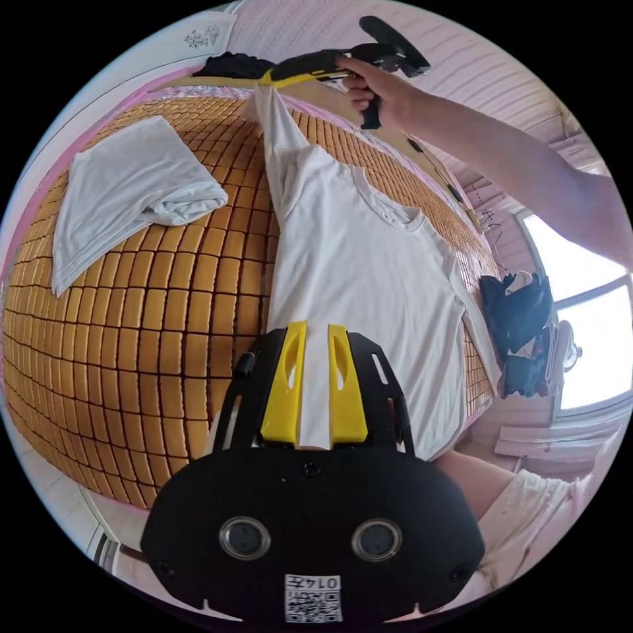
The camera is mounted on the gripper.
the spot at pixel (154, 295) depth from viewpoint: 160 mm
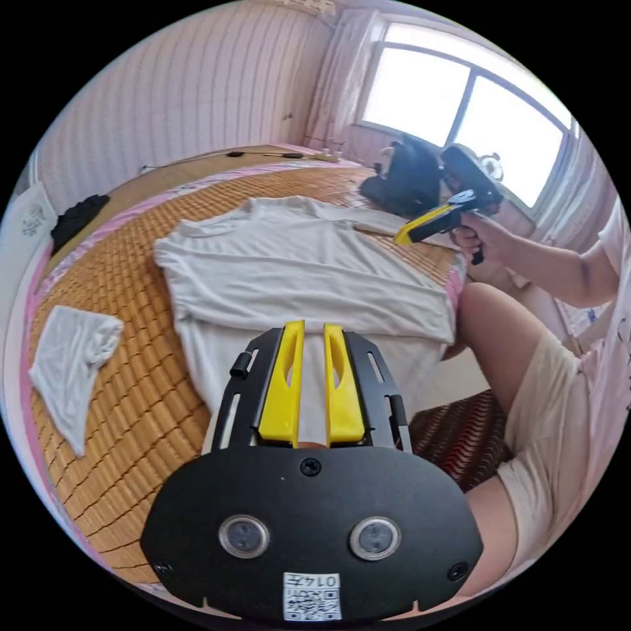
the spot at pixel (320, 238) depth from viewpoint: 513 mm
